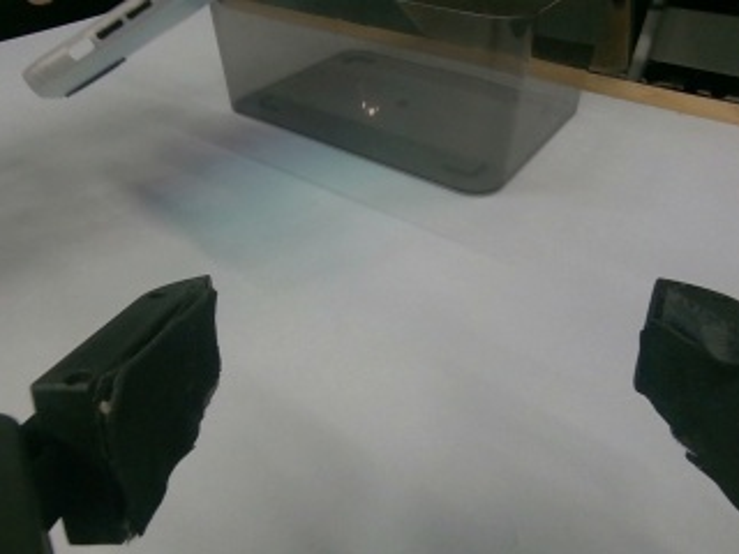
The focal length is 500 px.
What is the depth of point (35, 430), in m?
0.061
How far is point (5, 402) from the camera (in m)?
0.198
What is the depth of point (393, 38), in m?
0.265
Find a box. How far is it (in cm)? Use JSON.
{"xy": [396, 77], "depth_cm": 27.8}
